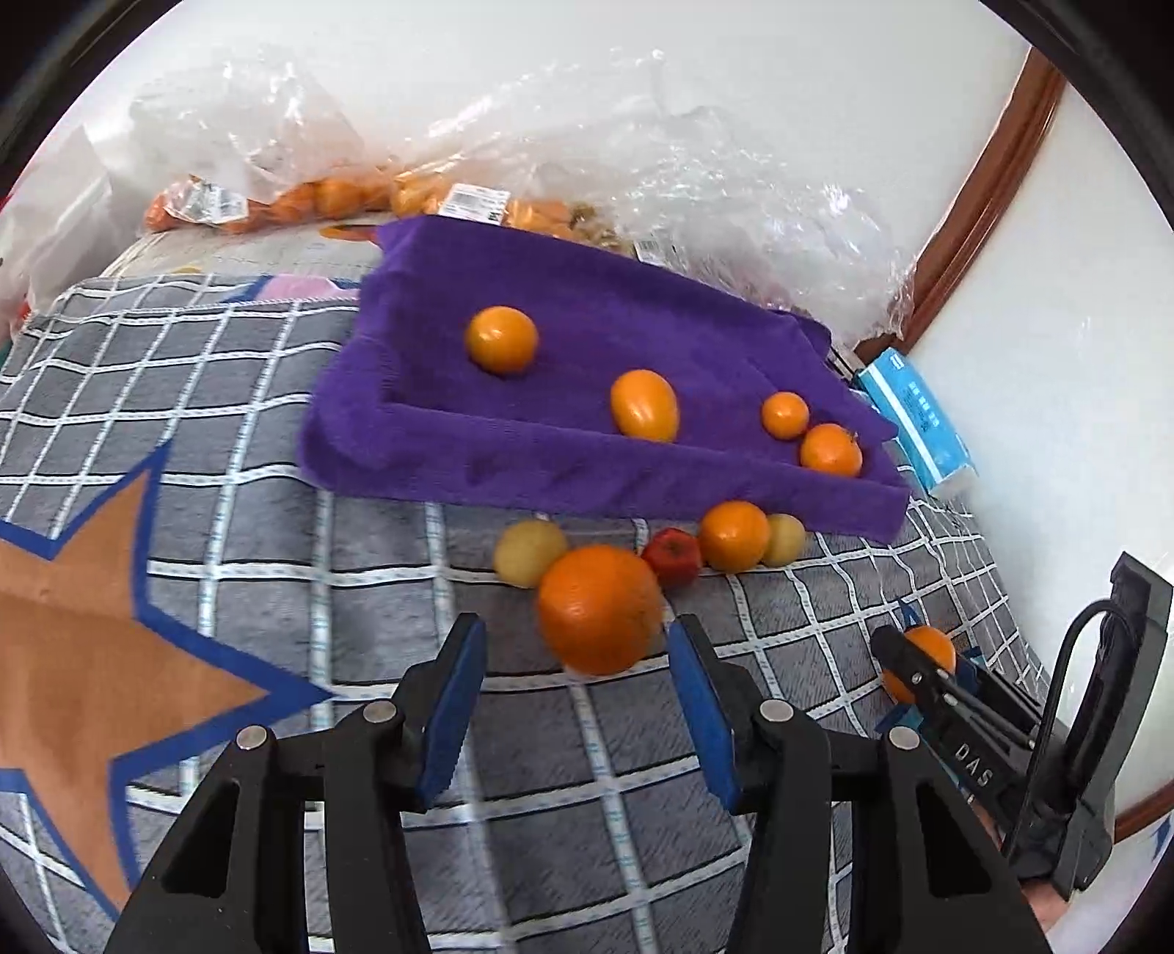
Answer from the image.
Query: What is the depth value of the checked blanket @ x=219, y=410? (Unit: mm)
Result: 144 mm
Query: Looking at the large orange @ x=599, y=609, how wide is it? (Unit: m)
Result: 0.039 m
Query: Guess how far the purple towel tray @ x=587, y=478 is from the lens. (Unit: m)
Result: 0.166 m
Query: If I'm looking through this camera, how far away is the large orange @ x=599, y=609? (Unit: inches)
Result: 5.0 in
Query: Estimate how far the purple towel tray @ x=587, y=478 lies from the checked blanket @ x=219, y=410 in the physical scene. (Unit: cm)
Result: 16.1 cm
